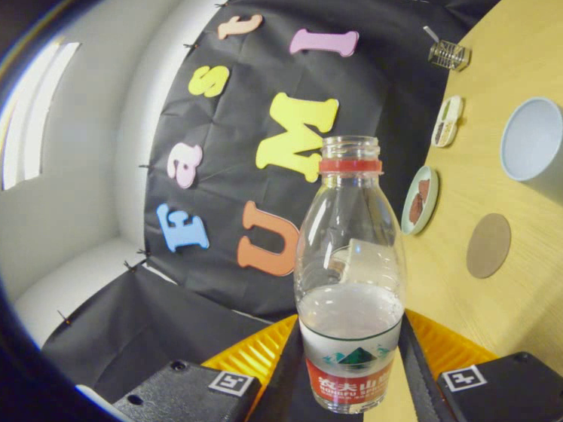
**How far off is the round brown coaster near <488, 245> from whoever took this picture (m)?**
approx. 0.263 m

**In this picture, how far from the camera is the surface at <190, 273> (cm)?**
approx. 129.0 cm

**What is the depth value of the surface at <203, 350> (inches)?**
approx. 34.6 in

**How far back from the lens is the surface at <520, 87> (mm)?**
approx. 217 mm

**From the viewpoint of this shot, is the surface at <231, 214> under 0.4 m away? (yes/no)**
no

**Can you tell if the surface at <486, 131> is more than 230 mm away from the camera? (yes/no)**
yes

